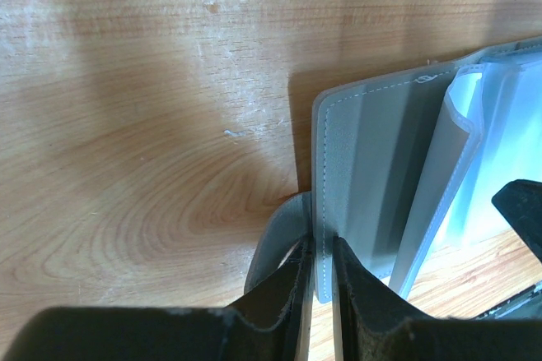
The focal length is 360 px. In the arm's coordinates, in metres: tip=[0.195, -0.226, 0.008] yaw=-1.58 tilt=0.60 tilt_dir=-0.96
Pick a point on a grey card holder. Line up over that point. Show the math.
Grey card holder: at (414, 127)
Going straight down, the gripper lands at: (317, 237)
Offset right in the picture ≈ 0.036 m
Offset up in the picture ≈ 0.047 m
Picture right, in the arm's axes = (cos(yaw), sin(yaw)) = (cos(-1.58), sin(-1.58)) = (-0.009, -1.000)
Picture up, in the arm's axes = (-sin(yaw), cos(yaw)) = (1.000, -0.009)
Move = offset right × picture right + offset up × picture up = 0.036 × (-0.009, -1.000) + 0.047 × (1.000, -0.009) = (0.047, -0.036) m
Goal = tip + move = (0.195, -0.226) + (0.047, -0.036) = (0.242, -0.262) m
Length of the move = √(0.047² + (-0.036)²) = 0.059 m
Lined up already (within 0.02 m)? 0.059 ≥ 0.02, so no
